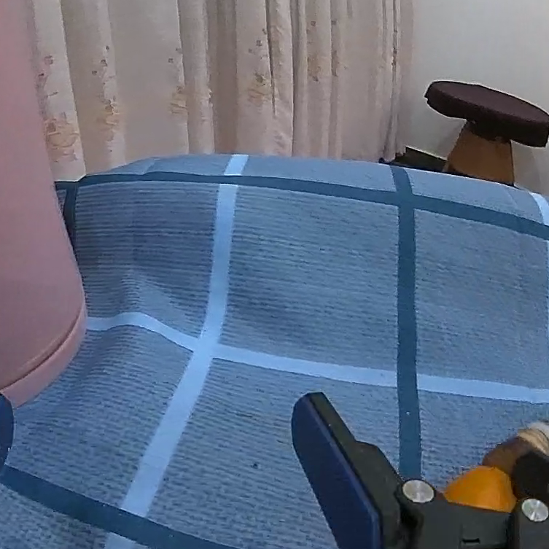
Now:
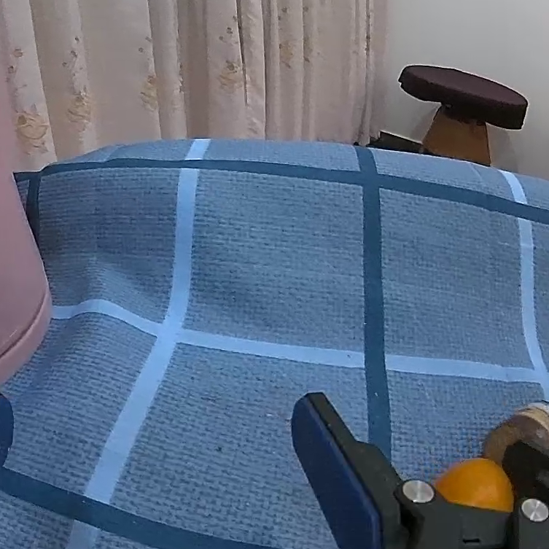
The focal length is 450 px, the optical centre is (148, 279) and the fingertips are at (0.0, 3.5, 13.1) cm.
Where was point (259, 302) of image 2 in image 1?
[295, 320]
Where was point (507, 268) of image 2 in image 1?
[535, 290]
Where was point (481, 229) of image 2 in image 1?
[511, 251]
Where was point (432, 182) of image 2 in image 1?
[466, 204]
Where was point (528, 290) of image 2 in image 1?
out of view
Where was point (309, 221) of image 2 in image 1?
[346, 240]
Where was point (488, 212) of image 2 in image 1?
[518, 234]
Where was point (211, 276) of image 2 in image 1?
[249, 292]
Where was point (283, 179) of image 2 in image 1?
[322, 198]
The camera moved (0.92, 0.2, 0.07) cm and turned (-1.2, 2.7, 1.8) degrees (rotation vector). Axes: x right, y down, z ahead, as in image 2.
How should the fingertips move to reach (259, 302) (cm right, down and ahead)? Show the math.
Same point in image 1: (295, 320)
Lens distortion: too large to triangulate
Estimated depth ≈ 22.8 cm
Right of the camera = (x − centre x) × depth ÷ focal length = (259 − 148) × 22.8 ÷ 450 = 5.6 cm
Down from the camera = (y − centre y) × depth ÷ focal length = (302 − 279) × 22.8 ÷ 450 = 1.2 cm
From the fingertips = (right, down, depth) − fingertips = (5.6, 1.2, 22.8) − (0.0, 3.5, 13.1) = (5.6, -2.3, 9.7) cm
Between the fingers? no
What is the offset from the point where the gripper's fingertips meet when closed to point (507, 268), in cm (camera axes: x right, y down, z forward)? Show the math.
Same point in image 1: (535, 290)
Lens distortion: too large to triangulate
Estimated depth ≈ 19.8 cm
Right of the camera ≈ 20.6 cm
Down from the camera ≈ -0.6 cm
From the fingertips = (right, down, depth) − fingertips = (20.6, -0.6, 19.8) − (0.0, 3.5, 13.1) = (20.6, -4.1, 6.7) cm
Between the fingers? no
